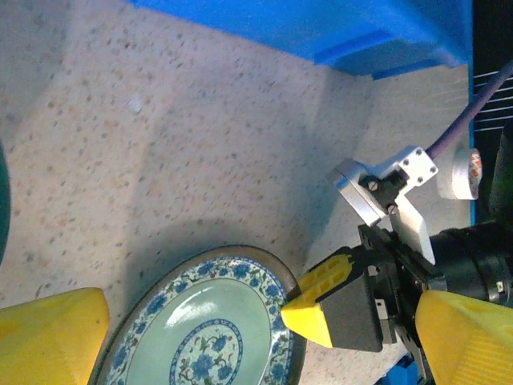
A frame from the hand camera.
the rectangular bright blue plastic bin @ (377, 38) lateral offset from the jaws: 7.5 cm to the right
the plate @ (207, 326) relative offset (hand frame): 3.3 cm to the left, 9.1 cm down and 6.7 cm forward
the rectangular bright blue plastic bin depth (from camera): 20.4 cm
